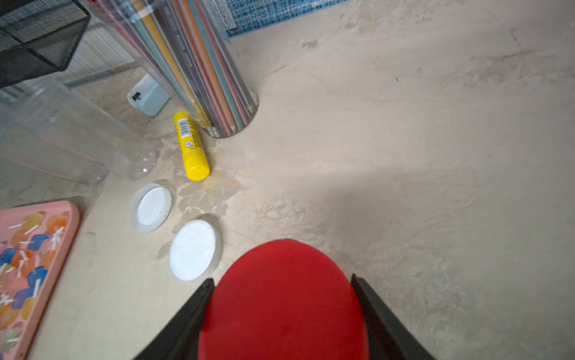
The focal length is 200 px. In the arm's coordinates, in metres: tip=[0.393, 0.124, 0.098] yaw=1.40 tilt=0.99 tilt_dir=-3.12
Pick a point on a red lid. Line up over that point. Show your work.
Red lid: pixel (283, 305)
Spot straight below the gripper: (285, 293)
Offset right in the image ≈ 0.005 m
Offset up in the image ≈ -0.004 m
Image right, in the arm's axes = (cos(yaw), sin(yaw)) = (cos(1.40), sin(1.40)) = (0.170, 0.985)
Image up, in the arm's axes = (-sin(yaw), cos(yaw)) = (-0.985, 0.170)
Move = offset right × image right + offset up × image up = 0.005 × (0.170, 0.985) + (-0.004) × (-0.985, 0.170) = (0.005, 0.004) m
Goal = tip + move = (0.393, 0.124) + (0.005, 0.004) = (0.398, 0.128) m
Distance to move = √(0.005² + 0.004²) = 0.006 m
Lined up before moving (within 0.02 m)? 0.006 < 0.02, so yes
